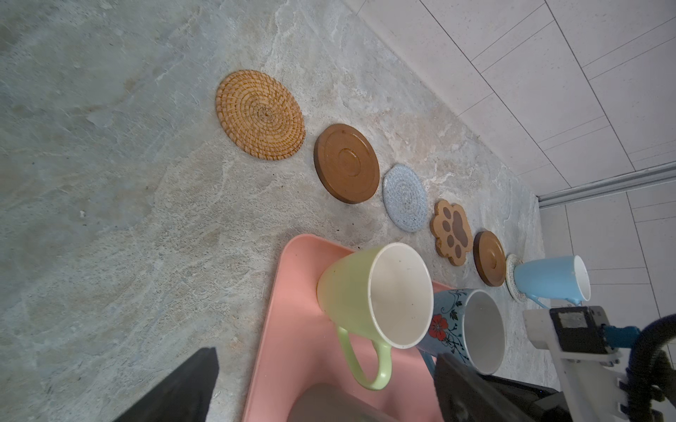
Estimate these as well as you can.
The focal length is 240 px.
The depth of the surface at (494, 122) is 61.0 cm.
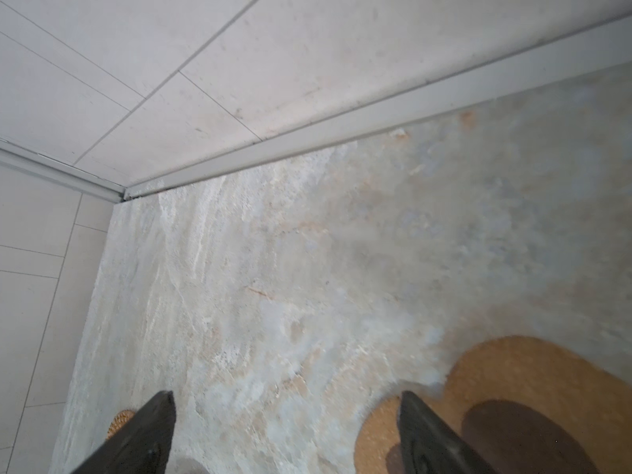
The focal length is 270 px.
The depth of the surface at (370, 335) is 13.7 cm.
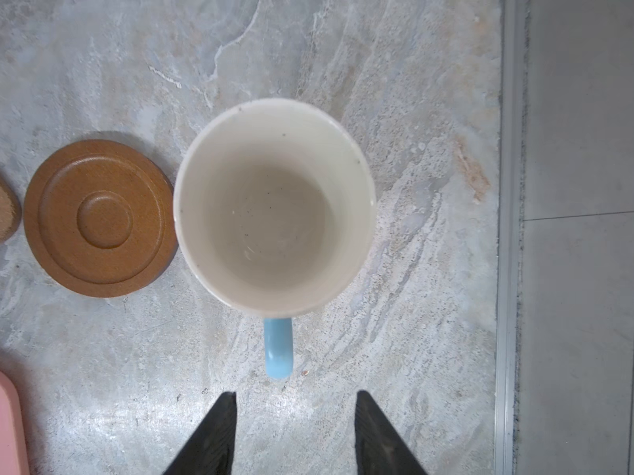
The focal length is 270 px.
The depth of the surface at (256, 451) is 21.4 cm.
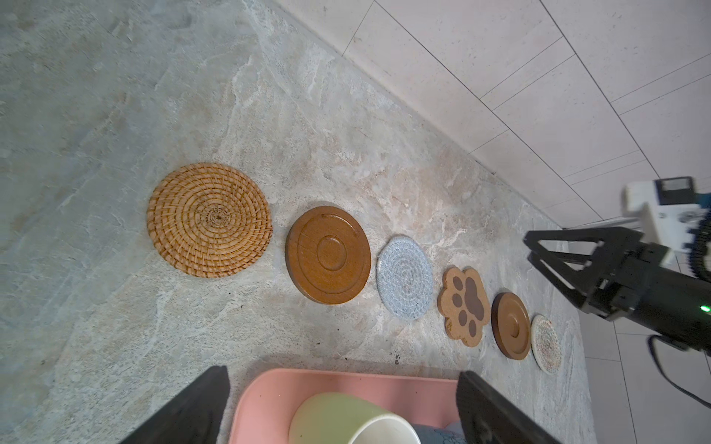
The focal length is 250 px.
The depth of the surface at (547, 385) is 48.5 cm.
